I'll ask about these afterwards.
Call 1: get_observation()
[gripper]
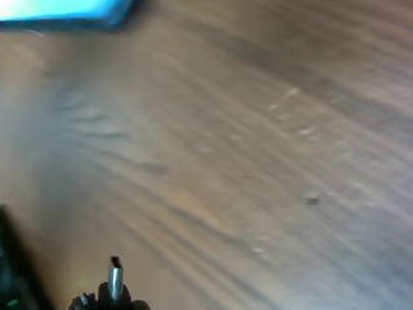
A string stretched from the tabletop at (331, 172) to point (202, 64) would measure 3.7 inches.
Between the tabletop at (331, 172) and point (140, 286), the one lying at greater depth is point (140, 286).
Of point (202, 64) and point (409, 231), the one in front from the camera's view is point (409, 231).
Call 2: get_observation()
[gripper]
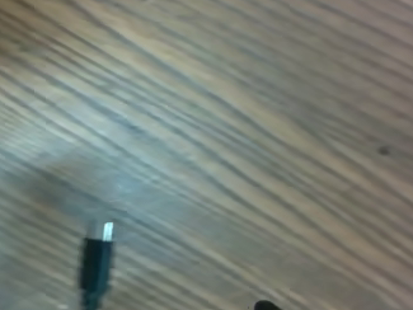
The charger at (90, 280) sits 6.2 inches from the camera.
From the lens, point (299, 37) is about 8.0 inches away.
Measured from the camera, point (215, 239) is 7.0 inches away.
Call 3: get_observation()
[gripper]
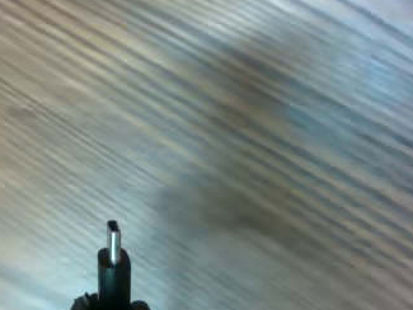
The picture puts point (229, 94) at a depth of 4.8 inches.
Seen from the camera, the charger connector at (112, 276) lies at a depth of 3.3 inches.
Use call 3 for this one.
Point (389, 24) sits 4.6 inches from the camera.
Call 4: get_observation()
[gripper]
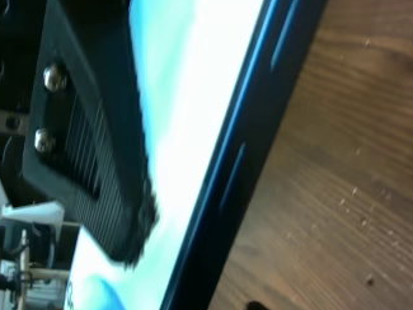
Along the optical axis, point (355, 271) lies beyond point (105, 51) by 5.7 inches.
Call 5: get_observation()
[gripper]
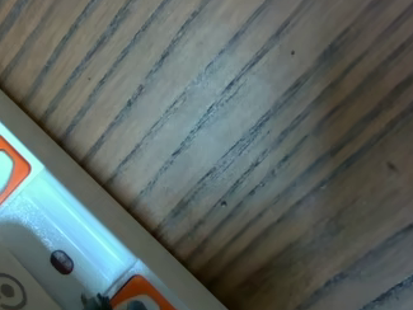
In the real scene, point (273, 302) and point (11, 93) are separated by 4.0 inches, point to point.
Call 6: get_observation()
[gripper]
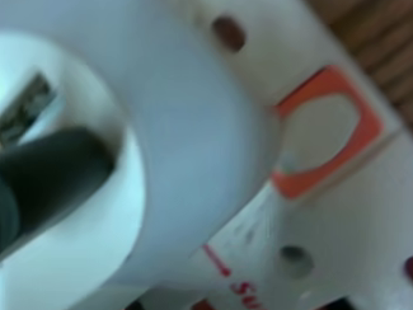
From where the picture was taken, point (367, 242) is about 3.3 inches away.
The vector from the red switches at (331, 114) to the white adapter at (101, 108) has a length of 1.9 inches.
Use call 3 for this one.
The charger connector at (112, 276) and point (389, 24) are 3.7 inches apart.
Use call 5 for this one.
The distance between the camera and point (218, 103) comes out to 4.6 inches.
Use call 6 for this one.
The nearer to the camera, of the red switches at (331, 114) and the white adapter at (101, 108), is the white adapter.
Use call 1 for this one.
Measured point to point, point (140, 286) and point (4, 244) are 8.8 inches apart.
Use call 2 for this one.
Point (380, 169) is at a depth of 8.3 inches.
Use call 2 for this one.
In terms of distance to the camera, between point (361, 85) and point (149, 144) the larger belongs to point (361, 85).
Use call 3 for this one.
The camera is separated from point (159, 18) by 4.8 inches.
